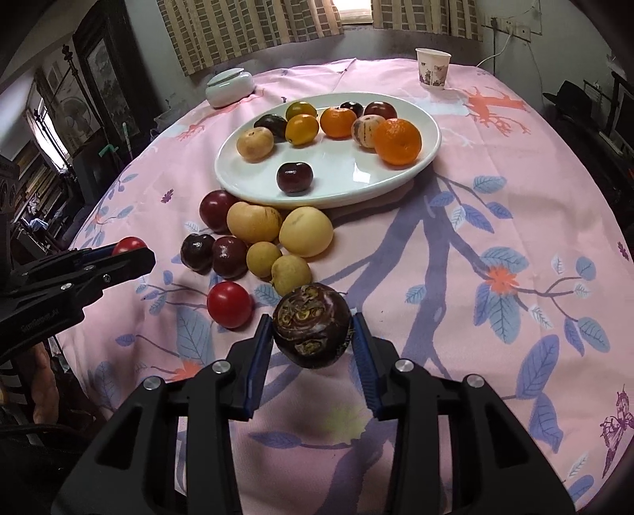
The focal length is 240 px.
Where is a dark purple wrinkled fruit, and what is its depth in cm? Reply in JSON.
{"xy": [311, 317], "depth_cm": 10.9}
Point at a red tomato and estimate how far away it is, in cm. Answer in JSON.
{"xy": [230, 304], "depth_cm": 14.8}
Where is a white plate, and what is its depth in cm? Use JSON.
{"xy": [348, 174], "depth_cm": 22.7}
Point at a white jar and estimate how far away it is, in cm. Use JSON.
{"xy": [230, 86], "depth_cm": 48.3}
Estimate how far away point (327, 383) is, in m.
0.130
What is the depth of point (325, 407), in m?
0.121
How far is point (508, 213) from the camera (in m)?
0.166
